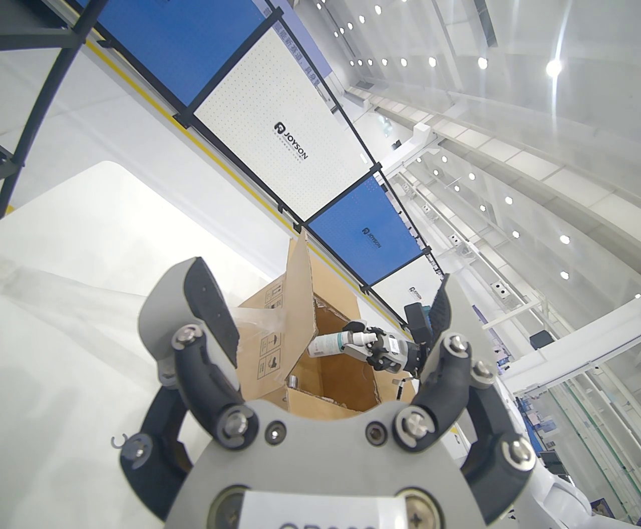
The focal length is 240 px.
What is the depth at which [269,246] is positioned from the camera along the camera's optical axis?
2.095 meters

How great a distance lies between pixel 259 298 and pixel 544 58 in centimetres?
644.9

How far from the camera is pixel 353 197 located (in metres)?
2.655

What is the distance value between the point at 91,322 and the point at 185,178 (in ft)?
5.412

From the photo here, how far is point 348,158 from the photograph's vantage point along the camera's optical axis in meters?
2.397

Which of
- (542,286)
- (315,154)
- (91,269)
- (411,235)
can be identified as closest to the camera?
(91,269)

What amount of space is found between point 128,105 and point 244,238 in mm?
1189

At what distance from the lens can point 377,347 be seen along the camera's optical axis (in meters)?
0.442

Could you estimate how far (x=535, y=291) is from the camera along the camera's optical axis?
5892mm

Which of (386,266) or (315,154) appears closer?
(315,154)

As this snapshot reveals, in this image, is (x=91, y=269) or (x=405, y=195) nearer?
(x=91, y=269)

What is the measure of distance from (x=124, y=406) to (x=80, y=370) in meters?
0.071

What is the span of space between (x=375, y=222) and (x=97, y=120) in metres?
2.532

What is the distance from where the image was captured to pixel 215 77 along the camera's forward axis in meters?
1.839

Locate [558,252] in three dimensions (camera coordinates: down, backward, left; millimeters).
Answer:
(-287, -5259, -5395)

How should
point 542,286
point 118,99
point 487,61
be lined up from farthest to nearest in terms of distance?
point 542,286
point 487,61
point 118,99

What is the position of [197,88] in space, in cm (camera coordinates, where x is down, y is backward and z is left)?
(-143.8, -186.9, 105.5)

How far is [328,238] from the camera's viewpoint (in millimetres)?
2976

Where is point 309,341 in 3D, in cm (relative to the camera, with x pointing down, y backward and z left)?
(8.9, -27.6, 1.9)

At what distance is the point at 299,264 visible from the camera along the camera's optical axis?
1.309 ft

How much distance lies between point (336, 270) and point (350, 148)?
1.467 m

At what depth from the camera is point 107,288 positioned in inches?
14.05
